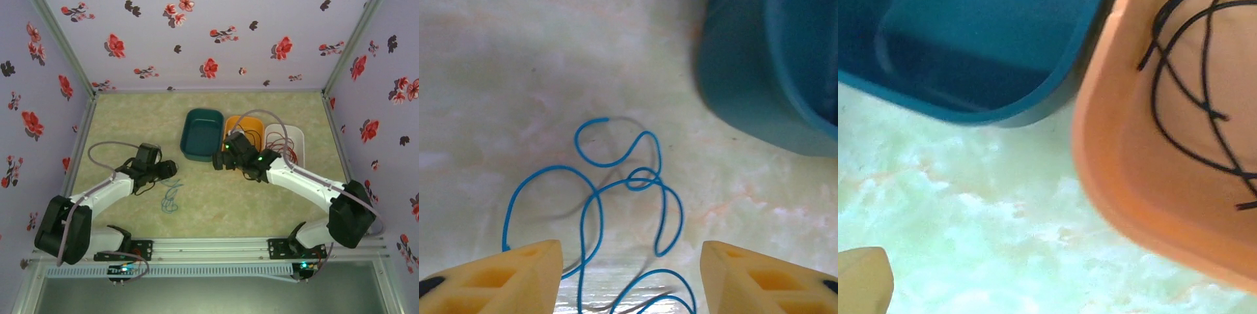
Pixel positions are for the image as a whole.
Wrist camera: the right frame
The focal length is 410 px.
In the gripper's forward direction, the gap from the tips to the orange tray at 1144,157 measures 12.4 cm.
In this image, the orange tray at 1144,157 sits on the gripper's right.
